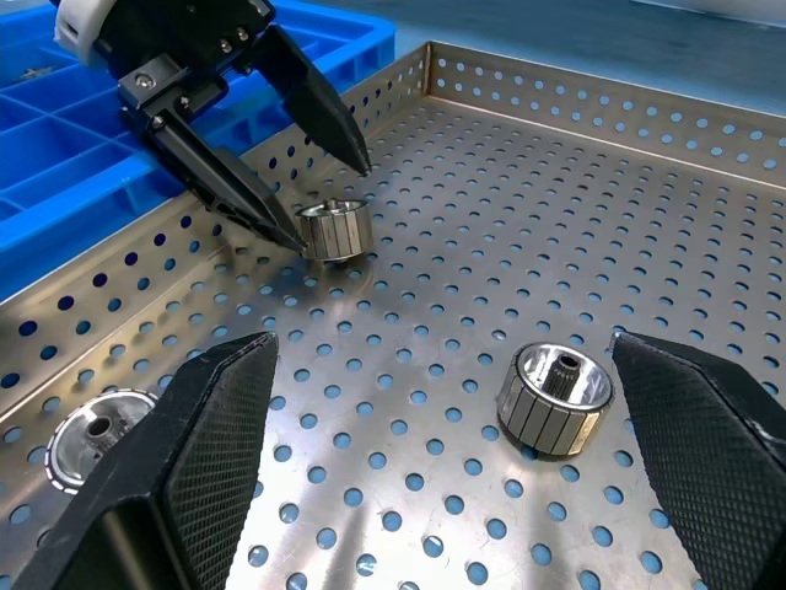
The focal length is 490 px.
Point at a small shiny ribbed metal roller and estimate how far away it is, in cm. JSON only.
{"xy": [555, 398], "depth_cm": 15.8}
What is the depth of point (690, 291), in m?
0.230
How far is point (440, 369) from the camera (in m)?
0.200
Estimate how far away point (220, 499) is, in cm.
6.9
